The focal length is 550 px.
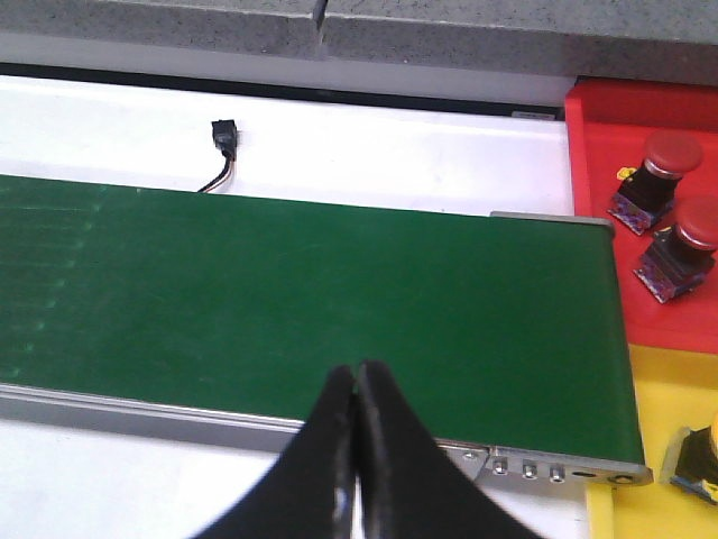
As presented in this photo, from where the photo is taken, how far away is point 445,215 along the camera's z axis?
364mm

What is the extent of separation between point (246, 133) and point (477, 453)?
351 mm

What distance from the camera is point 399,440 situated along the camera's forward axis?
0.270 feet

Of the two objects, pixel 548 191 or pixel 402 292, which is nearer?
pixel 402 292

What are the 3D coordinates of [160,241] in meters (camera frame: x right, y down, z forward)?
(-0.126, -0.009, 0.359)

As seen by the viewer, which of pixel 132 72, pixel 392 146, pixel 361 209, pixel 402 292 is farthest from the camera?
pixel 132 72

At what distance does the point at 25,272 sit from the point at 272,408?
7.26 inches

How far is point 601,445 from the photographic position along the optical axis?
0.924ft

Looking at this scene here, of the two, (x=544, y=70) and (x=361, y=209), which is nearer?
(x=361, y=209)

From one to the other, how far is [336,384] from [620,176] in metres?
0.386

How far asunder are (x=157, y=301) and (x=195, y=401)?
7.0 cm

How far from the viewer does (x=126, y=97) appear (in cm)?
54.1

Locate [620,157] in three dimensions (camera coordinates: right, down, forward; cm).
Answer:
(22.7, -8.4, 47.6)

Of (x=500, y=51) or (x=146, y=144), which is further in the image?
(x=146, y=144)

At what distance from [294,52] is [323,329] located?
0.886 feet

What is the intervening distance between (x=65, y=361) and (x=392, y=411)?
0.931 feet

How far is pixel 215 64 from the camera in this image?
520mm

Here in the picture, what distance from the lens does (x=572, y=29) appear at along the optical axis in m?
0.425

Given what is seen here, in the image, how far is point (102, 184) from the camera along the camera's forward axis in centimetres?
38.5

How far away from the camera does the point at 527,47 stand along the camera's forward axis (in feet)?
1.441

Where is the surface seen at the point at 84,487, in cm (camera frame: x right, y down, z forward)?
(-16.6, 14.1, 34.1)

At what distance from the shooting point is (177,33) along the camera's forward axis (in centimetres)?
47.9

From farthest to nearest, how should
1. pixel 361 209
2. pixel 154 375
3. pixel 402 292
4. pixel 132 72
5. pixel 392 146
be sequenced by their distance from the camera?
pixel 132 72 > pixel 392 146 > pixel 361 209 > pixel 402 292 > pixel 154 375
